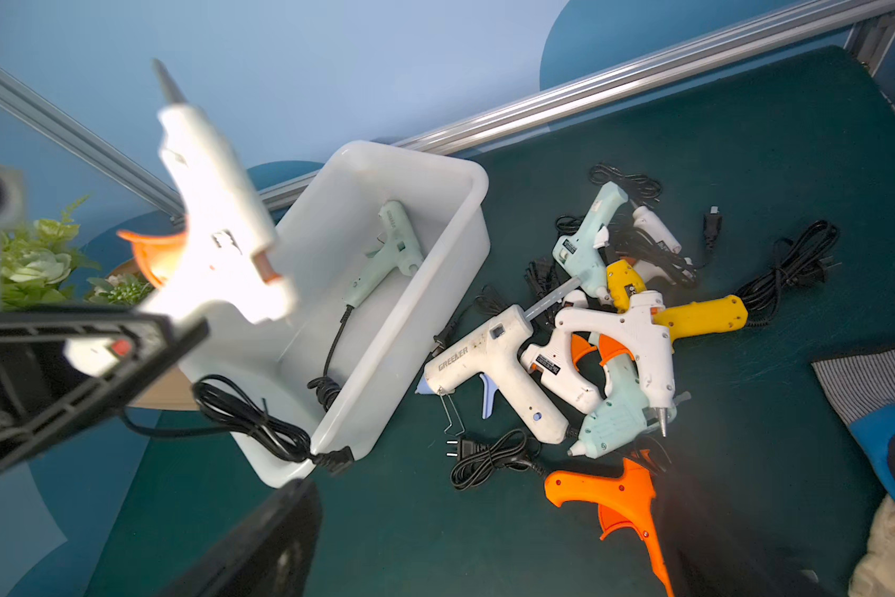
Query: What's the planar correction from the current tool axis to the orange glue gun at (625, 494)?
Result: Right by 13.3 centimetres, then down by 20.8 centimetres
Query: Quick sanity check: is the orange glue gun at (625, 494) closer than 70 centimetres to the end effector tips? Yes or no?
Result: Yes
